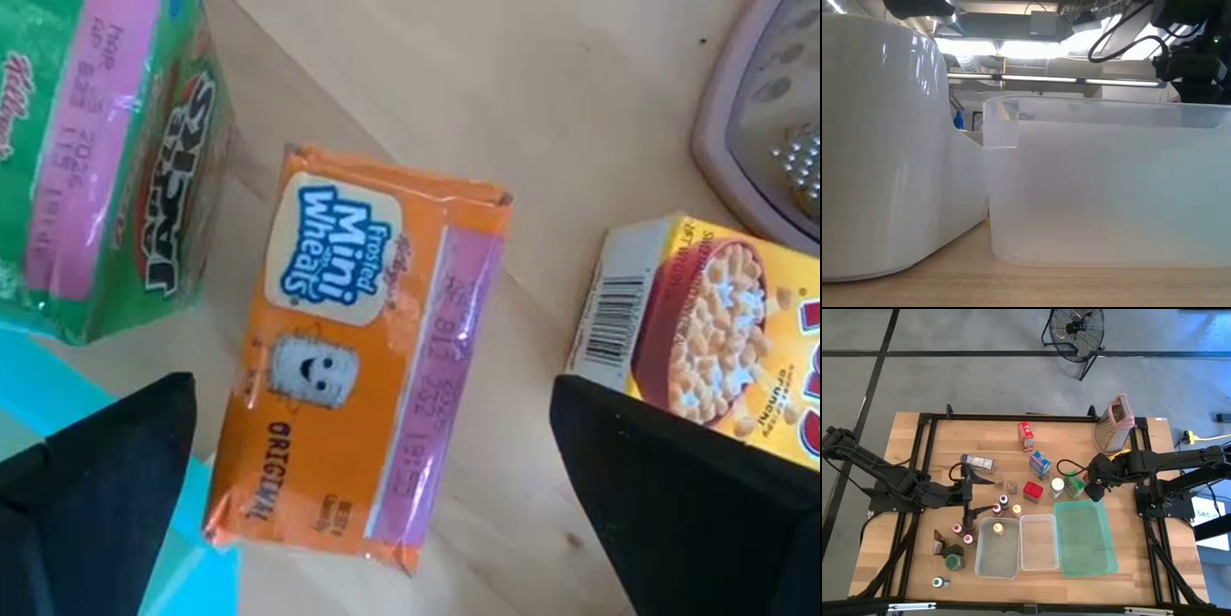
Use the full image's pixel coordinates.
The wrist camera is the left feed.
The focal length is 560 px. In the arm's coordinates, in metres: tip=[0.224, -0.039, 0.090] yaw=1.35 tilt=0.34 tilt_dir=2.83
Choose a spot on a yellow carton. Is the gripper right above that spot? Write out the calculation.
Yellow carton: pixel (739, 350)
Where the gripper would land: (381, 399)
Offset right in the picture ≈ 0.125 m
Offset up in the picture ≈ 0.004 m
Picture right, in the arm's axes = (cos(yaw), sin(yaw)) = (cos(1.35), sin(1.35)) = (0.219, 0.976)
Picture up, in the arm's axes = (-sin(yaw), cos(yaw)) = (-0.976, 0.219)
Move = offset right · picture right + offset up · picture up = 0.125 · (0.219, 0.976) + 0.004 · (-0.976, 0.219) = (0.023, 0.123) m
Goal = tip + move = (0.224, -0.039) + (0.023, 0.123) = (0.247, 0.084) m
Length of the move = √(0.023² + 0.123²) = 0.125 m
Lined up (within 0.02 m)? 0.125 ≥ 0.02, so no
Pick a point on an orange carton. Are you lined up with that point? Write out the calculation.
Orange carton: pixel (348, 403)
Where the gripper would land: (381, 399)
Offset right in the picture ≈ -0.008 m
Offset up in the picture ≈ 0.003 m
Picture right, in the arm's axes = (cos(yaw), sin(yaw)) = (cos(1.35), sin(1.35)) = (0.219, 0.976)
Picture up, in the arm's axes = (-sin(yaw), cos(yaw)) = (-0.976, 0.219)
Move = offset right · picture right + offset up · picture up = -0.008 · (0.219, 0.976) + 0.003 · (-0.976, 0.219) = (-0.005, -0.007) m
Goal = tip + move = (0.224, -0.039) + (-0.005, -0.007) = (0.219, -0.046) m
Length of the move = √((-0.005)² + (-0.007)²) = 0.009 m
Lined up (within 0.02 m)? 0.009 < 0.02, so yes
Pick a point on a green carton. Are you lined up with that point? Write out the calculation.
Green carton: pixel (41, 163)
Where the gripper would land: (381, 399)
Offset right in the picture ≈ -0.055 m
Offset up in the picture ≈ 0.041 m
Picture right, in the arm's axes = (cos(yaw), sin(yaw)) = (cos(1.35), sin(1.35)) = (0.219, 0.976)
Picture up, in the arm's axes = (-sin(yaw), cos(yaw)) = (-0.976, 0.219)
Move = offset right · picture right + offset up · picture up = -0.055 · (0.219, 0.976) + 0.041 · (-0.976, 0.219) = (-0.052, -0.045) m
Goal = tip + move = (0.224, -0.039) + (-0.052, -0.045) = (0.172, -0.084) m
Length of the move = √((-0.052)² + (-0.045)²) = 0.069 m
Lined up (within 0.02 m)? 0.069 ≥ 0.02, so no
